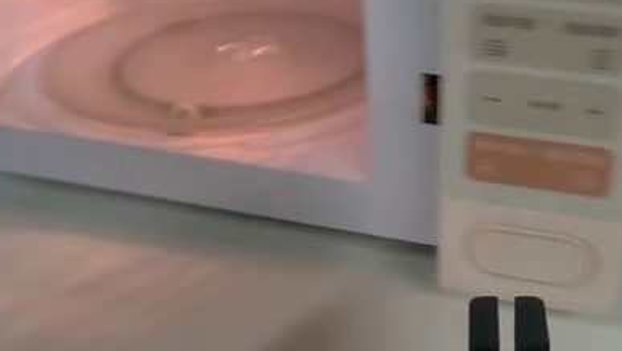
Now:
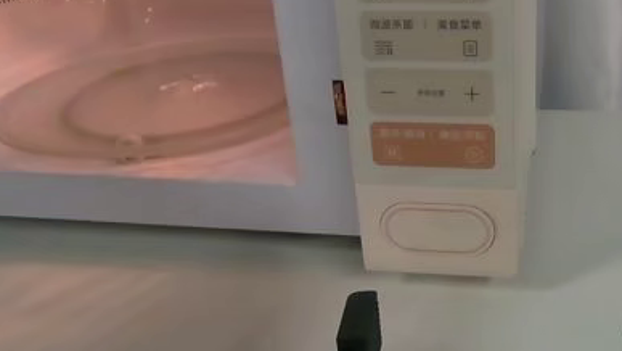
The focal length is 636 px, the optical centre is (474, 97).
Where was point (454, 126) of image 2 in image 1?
[565, 145]
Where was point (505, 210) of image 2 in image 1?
[611, 244]
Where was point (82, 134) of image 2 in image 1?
[133, 96]
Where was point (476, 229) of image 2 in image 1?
[573, 260]
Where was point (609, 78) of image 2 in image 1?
out of view
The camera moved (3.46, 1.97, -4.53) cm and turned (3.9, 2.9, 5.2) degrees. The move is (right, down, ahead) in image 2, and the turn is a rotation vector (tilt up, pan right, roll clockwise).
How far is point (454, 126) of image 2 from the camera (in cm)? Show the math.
Match in image 1: (565, 145)
Lens distortion: small
Corrected for the turn = (565, 145) rotated by (-3.9, -2.9, -5.2) degrees = (539, 181)
Parallax in x = 539 - 454 = 85 px
Pixels from centre = 539 - 474 = 65 px
Depth = (focal length × move right - pixels from centre × move ahead) / parallax = (636 × 3.46 - 65 × (-4.53)) / 85 = (2200.56 - (-294.45)) / 85 = 2495.01 / 85 = 29.4 cm
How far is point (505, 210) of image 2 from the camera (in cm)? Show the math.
Match in image 1: (611, 244)
Lens distortion: small
Corrected for the turn = (611, 244) rotated by (-3.9, -2.9, -5.2) degrees = (595, 277)
Parallax in x = 595 - 505 = 90 px
Pixels from centre = 595 - 474 = 121 px
Depth = (focal length × move right - pixels from centre × move ahead) / parallax = (636 × 3.46 - 121 × (-4.53)) / 90 = (2200.56 - (-548.13)) / 90 = 2748.69 / 90 = 30.5 cm
